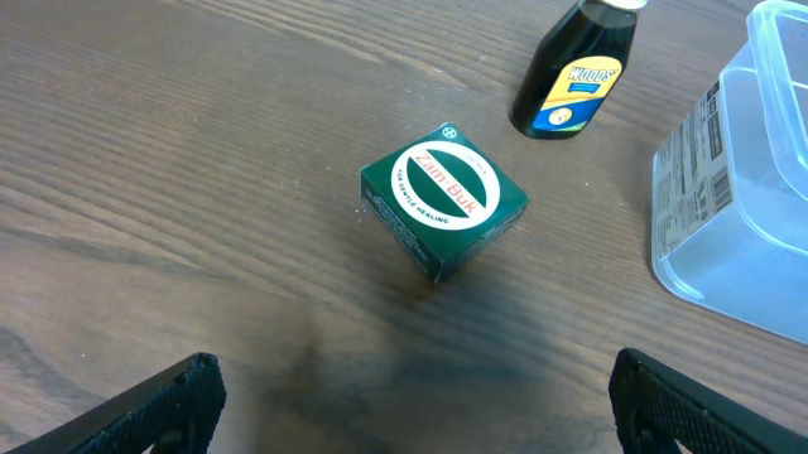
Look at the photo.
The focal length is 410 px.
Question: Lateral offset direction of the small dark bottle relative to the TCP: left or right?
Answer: right

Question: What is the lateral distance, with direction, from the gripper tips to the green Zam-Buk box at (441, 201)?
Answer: 0.018 metres right

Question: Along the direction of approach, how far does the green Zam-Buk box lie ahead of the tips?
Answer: 0.118 metres

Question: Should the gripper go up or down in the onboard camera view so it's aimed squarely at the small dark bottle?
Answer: up

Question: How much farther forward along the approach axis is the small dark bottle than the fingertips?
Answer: 0.172 metres

